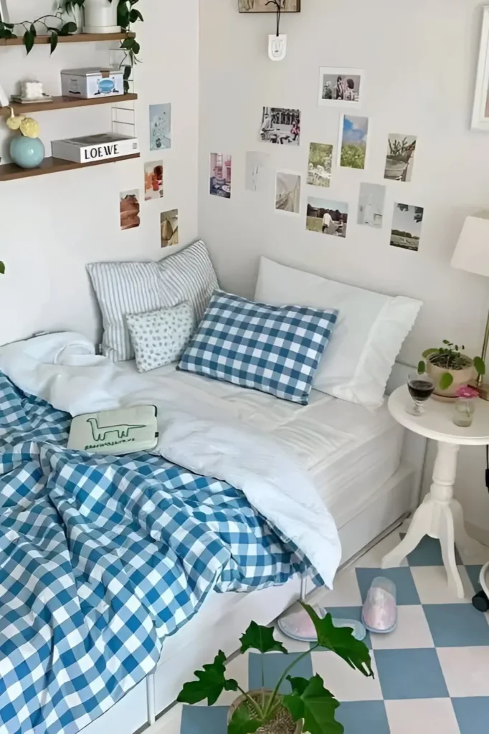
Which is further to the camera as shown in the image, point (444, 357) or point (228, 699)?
point (444, 357)

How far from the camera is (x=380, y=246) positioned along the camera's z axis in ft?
8.55

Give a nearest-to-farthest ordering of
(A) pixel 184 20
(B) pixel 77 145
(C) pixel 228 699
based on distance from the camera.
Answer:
(C) pixel 228 699 → (B) pixel 77 145 → (A) pixel 184 20

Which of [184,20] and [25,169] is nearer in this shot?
[25,169]

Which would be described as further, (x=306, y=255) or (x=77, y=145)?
(x=306, y=255)

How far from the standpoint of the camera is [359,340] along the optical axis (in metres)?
2.56

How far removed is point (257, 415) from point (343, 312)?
48 centimetres

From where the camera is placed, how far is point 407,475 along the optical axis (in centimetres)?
266

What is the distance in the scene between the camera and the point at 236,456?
207cm

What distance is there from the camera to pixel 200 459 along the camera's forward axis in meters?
2.05

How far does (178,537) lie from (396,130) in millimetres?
1470

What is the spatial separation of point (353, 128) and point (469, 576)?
1.51 metres

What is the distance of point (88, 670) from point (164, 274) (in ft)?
5.30

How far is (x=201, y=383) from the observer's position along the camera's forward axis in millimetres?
2650

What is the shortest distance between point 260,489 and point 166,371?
2.85 feet

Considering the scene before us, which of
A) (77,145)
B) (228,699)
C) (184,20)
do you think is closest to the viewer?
(228,699)

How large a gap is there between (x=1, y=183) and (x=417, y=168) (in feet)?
4.32

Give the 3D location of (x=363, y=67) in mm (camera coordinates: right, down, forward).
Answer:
(385, -967, 2467)

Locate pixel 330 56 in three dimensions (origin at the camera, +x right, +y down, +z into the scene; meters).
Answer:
(0.28, -1.03, 2.54)

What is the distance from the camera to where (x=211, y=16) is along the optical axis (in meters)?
2.82

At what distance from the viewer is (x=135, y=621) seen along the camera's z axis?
1.69 meters

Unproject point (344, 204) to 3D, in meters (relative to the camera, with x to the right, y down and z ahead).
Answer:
(0.35, -0.56, 2.66)

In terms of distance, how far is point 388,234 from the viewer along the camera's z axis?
2.57m
